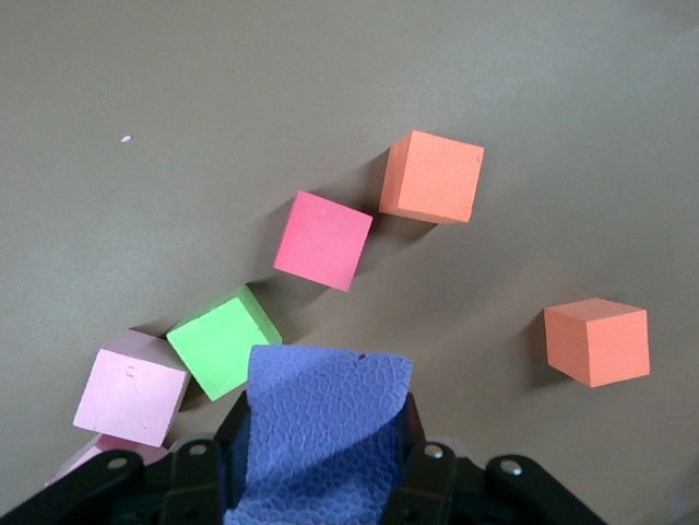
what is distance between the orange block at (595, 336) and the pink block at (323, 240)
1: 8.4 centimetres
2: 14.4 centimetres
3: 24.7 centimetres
3
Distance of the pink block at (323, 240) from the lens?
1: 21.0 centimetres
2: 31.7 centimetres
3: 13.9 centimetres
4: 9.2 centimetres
2
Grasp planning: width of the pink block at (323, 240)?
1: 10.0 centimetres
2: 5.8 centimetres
2
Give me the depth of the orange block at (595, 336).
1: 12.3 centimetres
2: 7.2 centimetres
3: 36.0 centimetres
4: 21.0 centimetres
3
